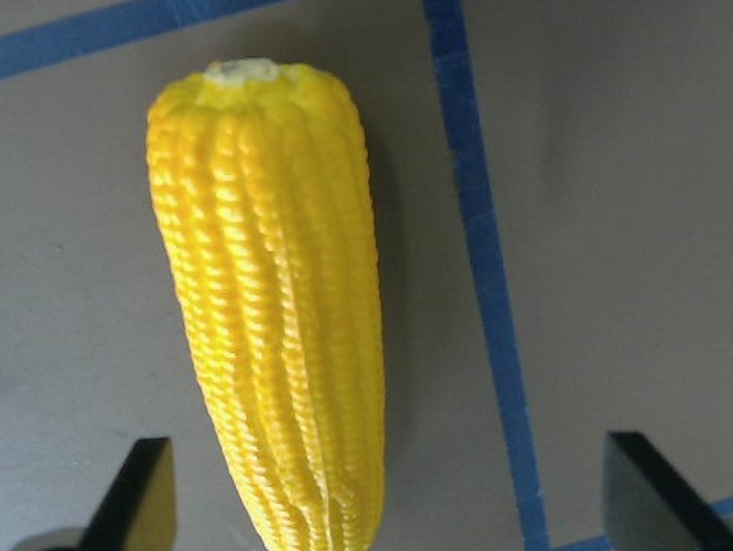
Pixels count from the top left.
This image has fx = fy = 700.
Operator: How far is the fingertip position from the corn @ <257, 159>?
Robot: around 7.3 centimeters
